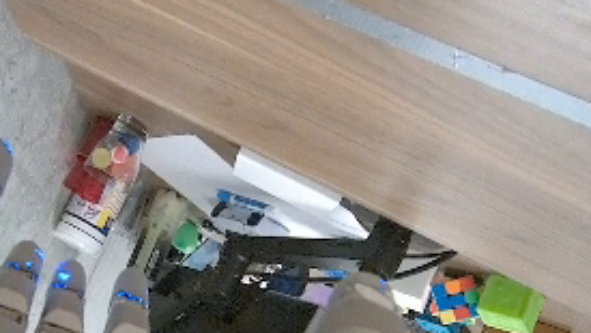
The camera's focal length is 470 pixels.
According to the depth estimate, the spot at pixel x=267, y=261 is 76.6 cm from the camera.
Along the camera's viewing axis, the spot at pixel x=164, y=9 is 42.7 cm out.
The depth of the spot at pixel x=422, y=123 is 43.6 cm.
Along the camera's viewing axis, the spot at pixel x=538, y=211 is 48.3 cm out.
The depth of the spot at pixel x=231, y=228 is 96.8 cm.
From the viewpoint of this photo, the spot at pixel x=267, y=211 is 90.2 cm away.
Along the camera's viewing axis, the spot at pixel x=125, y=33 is 48.1 cm out.
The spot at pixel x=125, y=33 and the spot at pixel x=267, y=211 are 48.1 cm apart.
